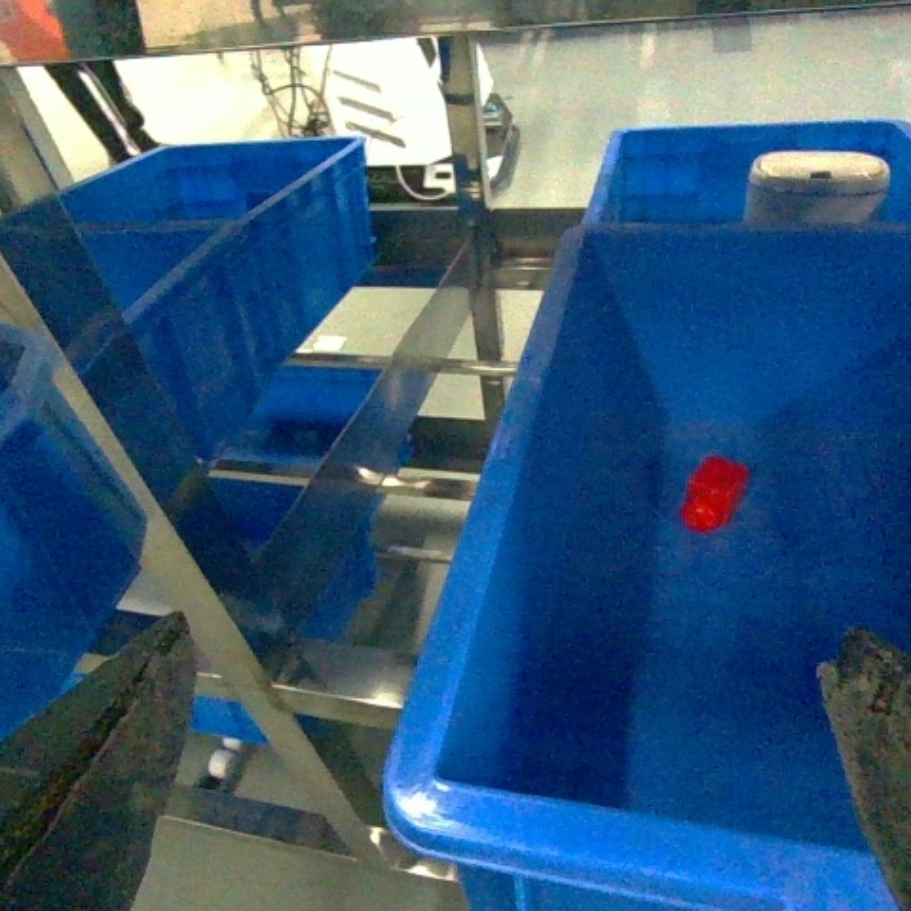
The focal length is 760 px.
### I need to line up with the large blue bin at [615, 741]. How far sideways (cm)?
9.4 cm to the right.

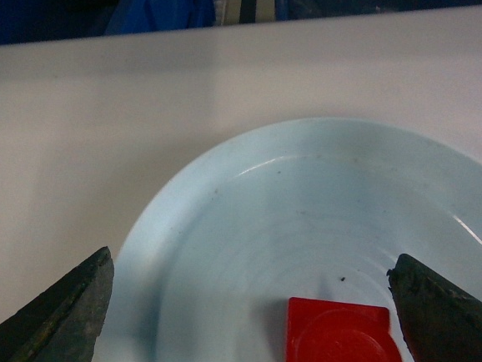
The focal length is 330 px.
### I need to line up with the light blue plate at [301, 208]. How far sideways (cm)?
2.9 cm to the right.

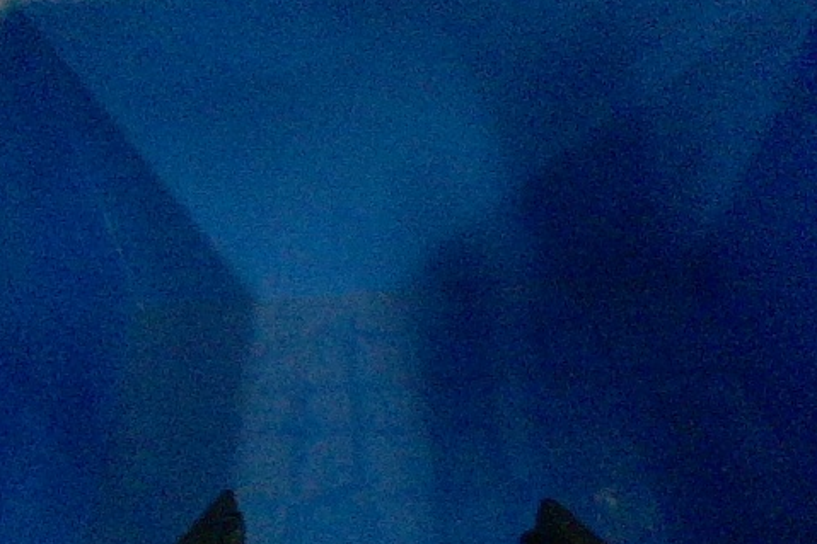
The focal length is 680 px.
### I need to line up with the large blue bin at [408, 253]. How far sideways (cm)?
4.0 cm to the right.

